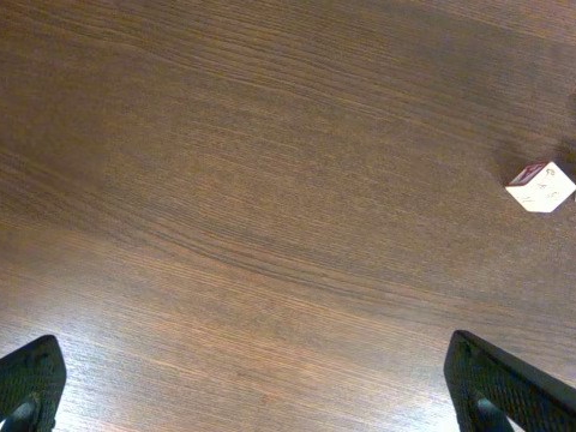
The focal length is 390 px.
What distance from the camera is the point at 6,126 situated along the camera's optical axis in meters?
0.344

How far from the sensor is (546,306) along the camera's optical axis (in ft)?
1.198

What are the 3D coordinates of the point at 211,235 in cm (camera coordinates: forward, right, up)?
(35.3, -7.0, -1.8)

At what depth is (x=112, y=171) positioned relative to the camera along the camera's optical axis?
0.348m

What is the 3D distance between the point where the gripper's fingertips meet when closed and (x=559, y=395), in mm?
60

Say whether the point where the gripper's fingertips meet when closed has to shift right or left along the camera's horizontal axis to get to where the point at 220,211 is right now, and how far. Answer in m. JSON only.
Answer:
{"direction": "left", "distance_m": 0.054}

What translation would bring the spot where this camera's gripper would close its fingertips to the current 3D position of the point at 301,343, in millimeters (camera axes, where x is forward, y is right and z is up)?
(264, 20, -83)

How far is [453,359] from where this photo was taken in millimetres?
96

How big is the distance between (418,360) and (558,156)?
0.220 metres

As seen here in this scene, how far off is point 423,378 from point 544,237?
0.167m

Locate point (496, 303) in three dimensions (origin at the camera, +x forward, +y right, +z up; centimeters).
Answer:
(36.3, 18.6, -7.8)

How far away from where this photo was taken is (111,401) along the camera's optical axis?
0.354 metres

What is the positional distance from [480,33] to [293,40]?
165mm

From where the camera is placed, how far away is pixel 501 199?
1.183 feet

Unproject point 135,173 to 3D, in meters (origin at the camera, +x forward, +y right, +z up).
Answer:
(0.349, -0.141, 0.039)

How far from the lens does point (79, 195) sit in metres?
0.348

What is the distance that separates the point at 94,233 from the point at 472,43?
1.254ft

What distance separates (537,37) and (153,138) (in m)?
0.353

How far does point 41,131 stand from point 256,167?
20.4cm

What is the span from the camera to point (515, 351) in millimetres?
365

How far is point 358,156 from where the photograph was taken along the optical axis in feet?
1.166

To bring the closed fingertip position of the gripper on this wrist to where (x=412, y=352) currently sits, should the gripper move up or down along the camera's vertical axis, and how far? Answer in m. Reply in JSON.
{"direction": "down", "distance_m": 0.090}
